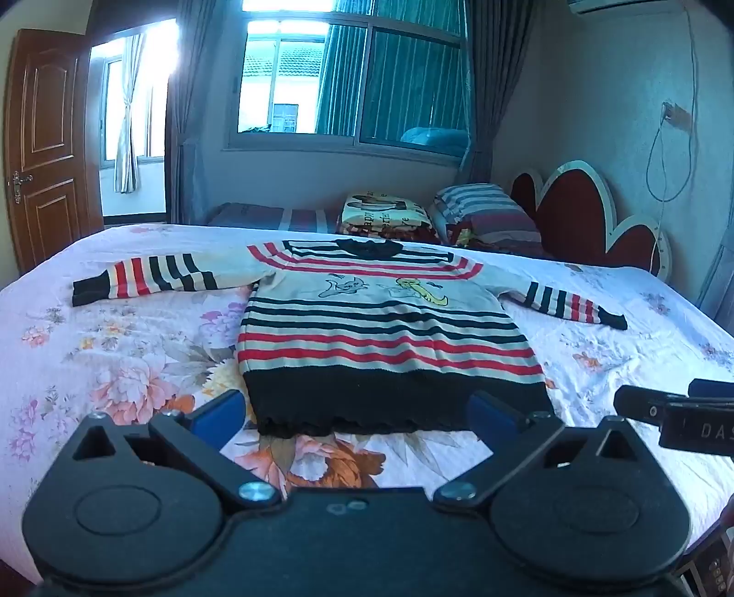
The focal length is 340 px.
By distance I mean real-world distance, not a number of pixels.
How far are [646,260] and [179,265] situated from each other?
66.17 inches

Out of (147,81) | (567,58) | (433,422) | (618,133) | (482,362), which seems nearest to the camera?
(433,422)

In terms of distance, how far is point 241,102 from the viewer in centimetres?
184.0

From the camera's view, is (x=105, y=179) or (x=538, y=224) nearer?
(x=538, y=224)

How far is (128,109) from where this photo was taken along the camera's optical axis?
2.567 m

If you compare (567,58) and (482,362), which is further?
(567,58)

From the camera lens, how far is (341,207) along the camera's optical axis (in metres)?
2.127

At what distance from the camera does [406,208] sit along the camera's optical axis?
176.4cm

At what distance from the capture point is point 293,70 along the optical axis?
2.190m

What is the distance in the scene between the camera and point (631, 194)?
118.7cm

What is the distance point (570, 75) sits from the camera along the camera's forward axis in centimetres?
143.5

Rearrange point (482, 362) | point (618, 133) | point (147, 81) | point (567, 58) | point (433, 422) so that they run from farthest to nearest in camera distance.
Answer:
point (147, 81) > point (567, 58) > point (618, 133) > point (482, 362) > point (433, 422)

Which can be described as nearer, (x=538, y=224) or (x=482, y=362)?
(x=482, y=362)

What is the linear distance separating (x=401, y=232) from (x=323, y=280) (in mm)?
1081

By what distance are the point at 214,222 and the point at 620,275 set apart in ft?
6.194

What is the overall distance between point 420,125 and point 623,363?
7.393 ft

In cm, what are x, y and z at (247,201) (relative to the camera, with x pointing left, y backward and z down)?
(71.9, -204.2, -72.5)

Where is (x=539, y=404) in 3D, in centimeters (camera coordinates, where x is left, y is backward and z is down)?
(-22.6, -37.5, 11.4)

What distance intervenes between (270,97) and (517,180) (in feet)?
6.564

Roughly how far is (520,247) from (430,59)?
157.7 cm

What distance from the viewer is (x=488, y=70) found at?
5.629ft

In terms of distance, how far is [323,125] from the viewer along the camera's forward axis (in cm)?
242.7

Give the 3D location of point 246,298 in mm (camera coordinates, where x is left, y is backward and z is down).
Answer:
(178, -519, -24)
